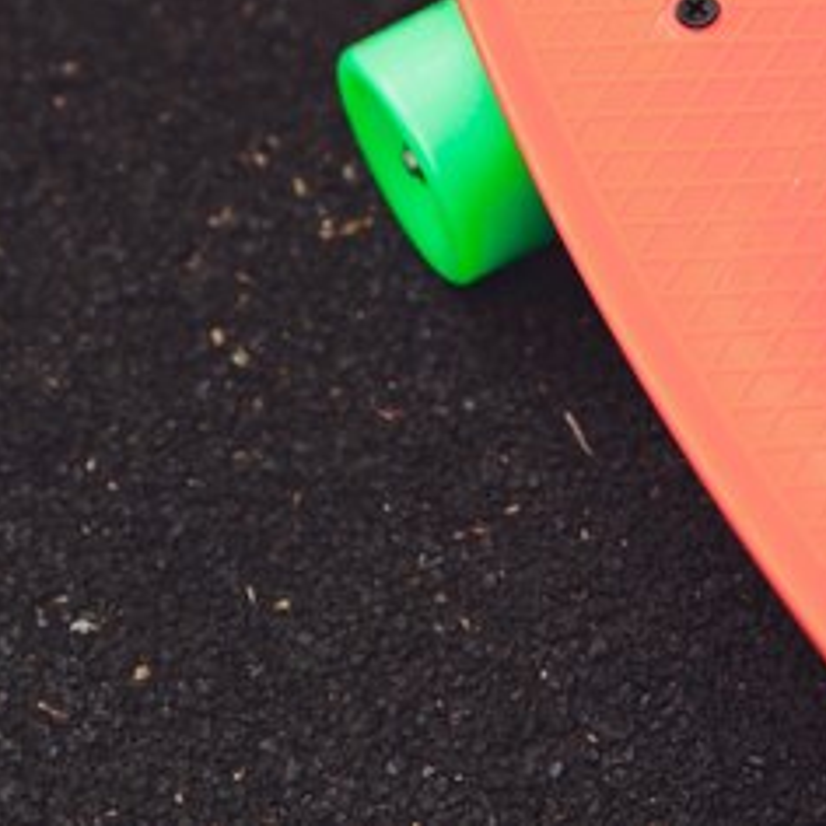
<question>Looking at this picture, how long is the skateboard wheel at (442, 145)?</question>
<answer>2 inches</answer>
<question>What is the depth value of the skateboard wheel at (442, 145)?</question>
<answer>28 inches</answer>
